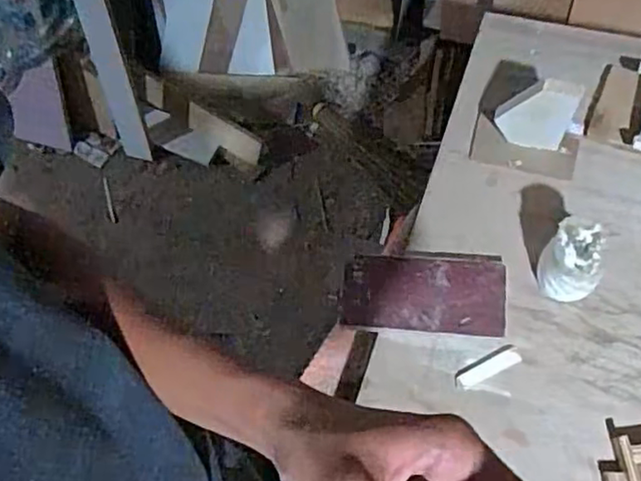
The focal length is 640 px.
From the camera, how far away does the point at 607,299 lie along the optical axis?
2.424ft

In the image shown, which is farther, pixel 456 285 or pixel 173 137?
pixel 173 137

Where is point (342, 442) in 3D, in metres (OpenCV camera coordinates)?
(0.010, 0.090, 0.296)

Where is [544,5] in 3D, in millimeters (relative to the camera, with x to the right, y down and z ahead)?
(484, -511, 1338)

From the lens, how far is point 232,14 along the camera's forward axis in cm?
183.6

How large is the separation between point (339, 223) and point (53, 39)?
0.92 meters

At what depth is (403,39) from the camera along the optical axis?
1.81 m

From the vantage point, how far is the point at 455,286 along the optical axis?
75.9cm

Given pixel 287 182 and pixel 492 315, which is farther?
pixel 287 182

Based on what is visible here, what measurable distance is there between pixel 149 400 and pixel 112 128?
5.198 ft

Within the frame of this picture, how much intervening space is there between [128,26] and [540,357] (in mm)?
1746

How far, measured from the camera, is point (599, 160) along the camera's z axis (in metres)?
0.80

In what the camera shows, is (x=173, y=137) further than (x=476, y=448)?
Yes

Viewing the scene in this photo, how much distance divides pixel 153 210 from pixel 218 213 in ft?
0.63

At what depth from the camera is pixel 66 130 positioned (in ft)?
6.05

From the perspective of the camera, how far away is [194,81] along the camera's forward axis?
1.90 m

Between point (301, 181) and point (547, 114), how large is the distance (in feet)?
3.48

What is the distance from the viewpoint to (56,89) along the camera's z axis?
1.79 metres

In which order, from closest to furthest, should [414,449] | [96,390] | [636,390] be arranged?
[414,449] < [96,390] < [636,390]

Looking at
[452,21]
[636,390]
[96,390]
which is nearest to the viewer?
[96,390]

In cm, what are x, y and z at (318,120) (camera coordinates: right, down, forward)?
(-0.7, -34.4, 177.7)

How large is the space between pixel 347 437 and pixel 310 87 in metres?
1.59

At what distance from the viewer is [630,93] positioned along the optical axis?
0.81m
